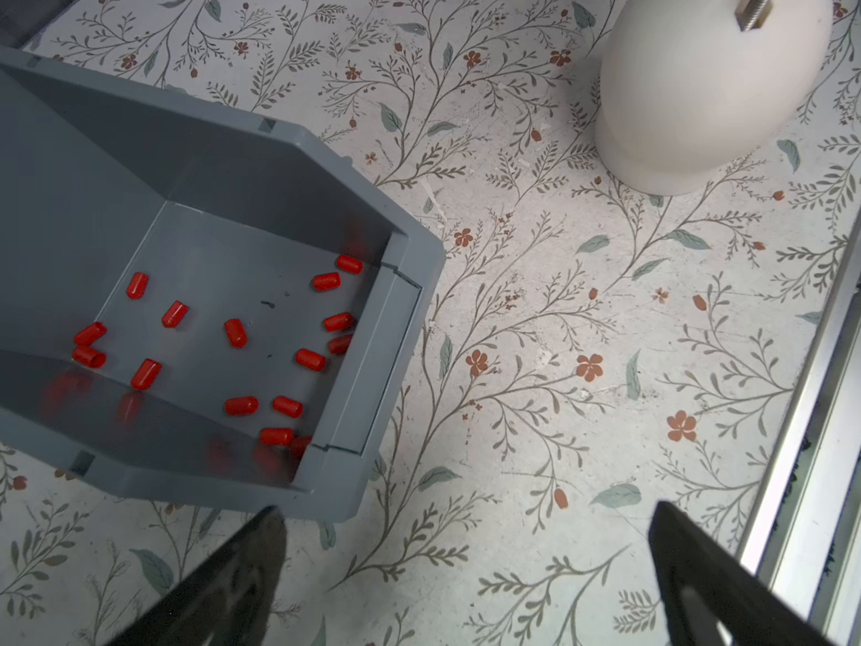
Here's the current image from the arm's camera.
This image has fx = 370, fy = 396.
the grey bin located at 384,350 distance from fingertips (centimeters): 11.6
